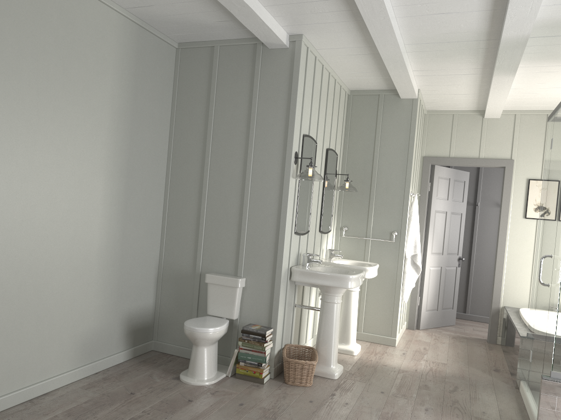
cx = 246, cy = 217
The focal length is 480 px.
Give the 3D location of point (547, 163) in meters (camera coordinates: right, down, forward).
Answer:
(2.48, -0.45, 4.00)

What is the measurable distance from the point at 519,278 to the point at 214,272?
3.79 meters

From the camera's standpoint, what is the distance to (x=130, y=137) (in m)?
3.86

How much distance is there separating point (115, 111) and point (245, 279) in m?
1.68

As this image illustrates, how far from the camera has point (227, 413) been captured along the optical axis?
3.19m

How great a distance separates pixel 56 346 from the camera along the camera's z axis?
3325 mm

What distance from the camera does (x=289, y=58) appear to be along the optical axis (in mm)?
3907

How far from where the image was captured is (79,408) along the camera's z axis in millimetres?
3084

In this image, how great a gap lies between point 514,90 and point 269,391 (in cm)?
387

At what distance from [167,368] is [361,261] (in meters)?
2.53

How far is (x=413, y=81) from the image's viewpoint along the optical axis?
4.69m

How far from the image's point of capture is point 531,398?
3.71 meters

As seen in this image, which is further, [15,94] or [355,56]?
[355,56]

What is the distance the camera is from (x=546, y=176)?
13.0 ft

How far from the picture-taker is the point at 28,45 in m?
2.91

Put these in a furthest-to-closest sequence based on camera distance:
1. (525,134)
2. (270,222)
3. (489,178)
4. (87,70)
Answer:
1. (489,178)
2. (525,134)
3. (270,222)
4. (87,70)

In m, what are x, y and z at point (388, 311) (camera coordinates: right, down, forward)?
(1.54, 1.03, 5.27)

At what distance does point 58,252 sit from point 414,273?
12.4 feet

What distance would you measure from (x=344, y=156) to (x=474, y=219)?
9.17 feet

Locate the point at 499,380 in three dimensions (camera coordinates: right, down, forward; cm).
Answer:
(229, 148, 439)

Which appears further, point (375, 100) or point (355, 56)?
point (375, 100)

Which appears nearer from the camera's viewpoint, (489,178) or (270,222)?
(270,222)

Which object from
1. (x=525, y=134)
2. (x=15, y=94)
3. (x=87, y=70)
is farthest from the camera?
(x=525, y=134)
